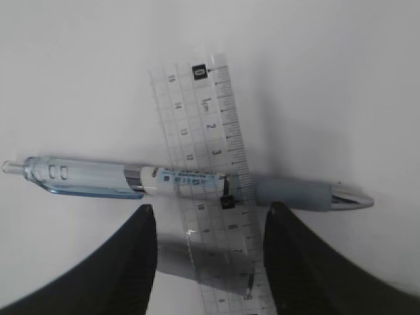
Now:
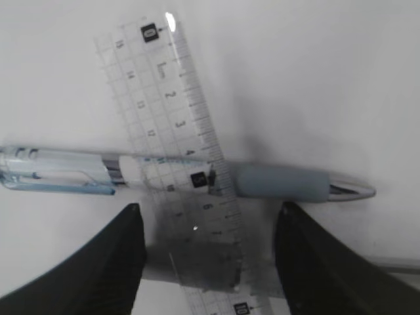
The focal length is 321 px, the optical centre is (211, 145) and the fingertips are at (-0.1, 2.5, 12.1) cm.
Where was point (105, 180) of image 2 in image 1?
[125, 187]
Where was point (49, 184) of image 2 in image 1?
[78, 190]
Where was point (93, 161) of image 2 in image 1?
[114, 170]
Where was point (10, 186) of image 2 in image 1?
[50, 190]
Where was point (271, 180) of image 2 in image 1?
[281, 191]
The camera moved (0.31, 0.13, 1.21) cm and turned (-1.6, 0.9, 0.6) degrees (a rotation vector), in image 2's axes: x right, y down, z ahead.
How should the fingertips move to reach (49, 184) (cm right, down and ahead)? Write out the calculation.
In image 1: (78, 190)
Lens distortion: small
Corrected for the turn = (78, 190) rotated by (1.6, -0.9, -0.6) degrees = (73, 183)
Shift in x = 73 - 49 = 24 px
Pixels from centre = 73 - 211 = -138 px
Depth = (focal length * move right - pixels from centre * move ahead) / shift = (321 * 0.31 - (-138) * 1.21) / 24 = (99.51 - (-166.98)) / 24 = 266.49 / 24 = 11.1 cm
Right of the camera = (x - centre x) * depth / focal length = (49 - 211) * 11.1 / 321 = -5.6 cm
Down from the camera = (y - centre y) * depth / focal length = (184 - 145) * 11.1 / 321 = 1.3 cm
Offset = (right, down, depth) - fingertips = (-5.6, 1.3, 11.1) - (-0.1, 2.5, 12.1) = (-5.5, -1.2, -1.0) cm
Is that point where the fingertips would close? no
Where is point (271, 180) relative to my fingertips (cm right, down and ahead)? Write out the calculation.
In image 1: (281, 191)
Lens distortion: small
Corrected for the turn = (281, 191) rotated by (1.6, -0.9, -0.6) degrees = (276, 181)
Shift in x = 276 - 271 = 5 px, too small to triangulate
Estimated depth ≈ 11.0 cm
Right of the camera = (x - centre x) * depth / focal length = (271 - 211) * 11.0 / 321 = 2.1 cm
Down from the camera = (y - centre y) * depth / focal length = (180 - 145) * 11.0 / 321 = 1.2 cm
Offset = (right, down, depth) - fingertips = (2.1, 1.2, 11.0) - (-0.1, 2.5, 12.1) = (2.2, -1.3, -1.1) cm
Is that point where the fingertips would close? maybe
